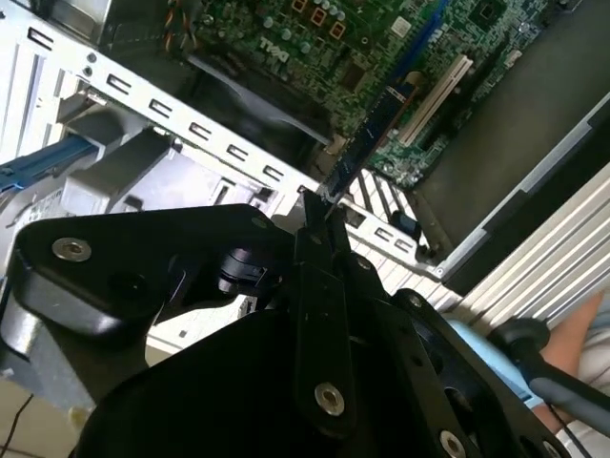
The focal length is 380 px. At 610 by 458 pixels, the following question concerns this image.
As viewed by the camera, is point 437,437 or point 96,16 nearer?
point 437,437

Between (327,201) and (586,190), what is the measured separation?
14.79 inches

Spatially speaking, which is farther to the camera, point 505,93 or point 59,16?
point 505,93

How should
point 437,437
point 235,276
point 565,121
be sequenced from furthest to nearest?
point 565,121 → point 235,276 → point 437,437

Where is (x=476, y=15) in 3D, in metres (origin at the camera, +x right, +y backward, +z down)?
(0.140, -0.303, -0.173)

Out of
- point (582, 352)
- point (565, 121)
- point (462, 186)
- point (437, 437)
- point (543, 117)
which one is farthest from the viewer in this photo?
point (582, 352)

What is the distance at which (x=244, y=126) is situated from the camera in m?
0.211

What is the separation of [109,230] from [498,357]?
0.517m

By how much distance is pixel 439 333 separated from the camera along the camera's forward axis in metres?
0.102

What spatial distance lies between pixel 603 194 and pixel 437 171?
19.3 cm

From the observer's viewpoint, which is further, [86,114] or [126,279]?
[86,114]

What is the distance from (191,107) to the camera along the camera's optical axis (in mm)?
193

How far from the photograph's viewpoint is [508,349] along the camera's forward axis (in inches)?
19.46

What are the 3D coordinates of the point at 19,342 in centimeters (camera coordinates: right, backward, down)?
(-5.4, -7.1, 2.1)

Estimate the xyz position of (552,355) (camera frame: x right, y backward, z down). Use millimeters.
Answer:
(392, -590, 201)

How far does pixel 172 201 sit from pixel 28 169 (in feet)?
0.471

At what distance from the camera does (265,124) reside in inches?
8.35

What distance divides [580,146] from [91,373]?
0.789 feet

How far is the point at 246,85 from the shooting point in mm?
207

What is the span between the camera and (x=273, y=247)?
4.23 inches

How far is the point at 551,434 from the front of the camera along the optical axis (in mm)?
83

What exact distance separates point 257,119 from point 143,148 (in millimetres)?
170

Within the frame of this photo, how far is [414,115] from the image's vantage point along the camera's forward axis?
34.1 cm
